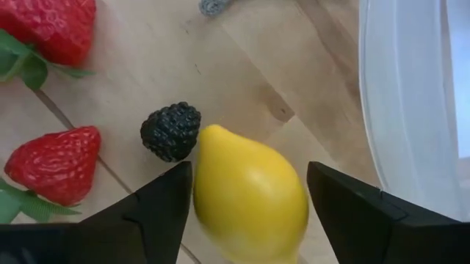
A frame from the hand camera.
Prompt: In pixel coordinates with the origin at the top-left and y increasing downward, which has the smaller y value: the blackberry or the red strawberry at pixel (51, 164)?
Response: The blackberry

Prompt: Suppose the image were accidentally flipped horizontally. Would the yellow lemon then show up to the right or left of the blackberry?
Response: Left

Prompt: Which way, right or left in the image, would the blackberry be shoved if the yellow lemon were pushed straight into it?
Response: Left

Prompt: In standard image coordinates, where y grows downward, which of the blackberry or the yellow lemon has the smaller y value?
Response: The blackberry

